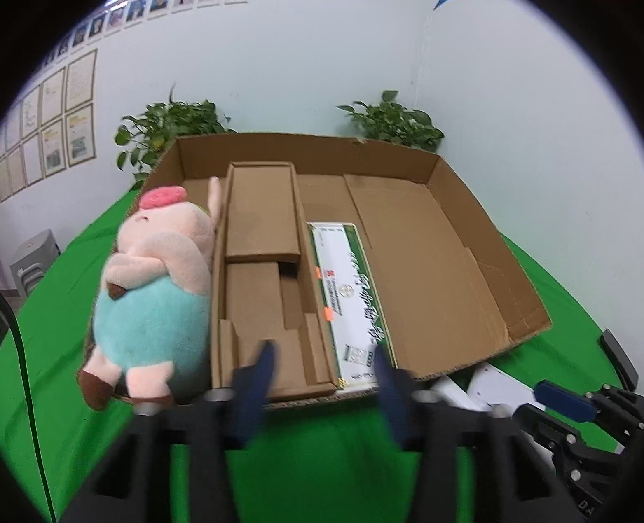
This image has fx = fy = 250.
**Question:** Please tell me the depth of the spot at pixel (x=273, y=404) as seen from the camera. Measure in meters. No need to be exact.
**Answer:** Close to 0.14 m.

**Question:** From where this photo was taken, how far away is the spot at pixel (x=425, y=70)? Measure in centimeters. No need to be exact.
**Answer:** It's about 90 cm away.

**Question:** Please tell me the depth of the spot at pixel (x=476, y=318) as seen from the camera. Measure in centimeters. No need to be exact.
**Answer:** Depth: 28 cm.

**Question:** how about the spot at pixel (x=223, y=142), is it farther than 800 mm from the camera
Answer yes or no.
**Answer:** No

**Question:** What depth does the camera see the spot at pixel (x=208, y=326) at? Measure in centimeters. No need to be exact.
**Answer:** Maybe 16 cm.

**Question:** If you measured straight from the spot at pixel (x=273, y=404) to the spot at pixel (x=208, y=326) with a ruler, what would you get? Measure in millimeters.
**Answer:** roughly 69 mm

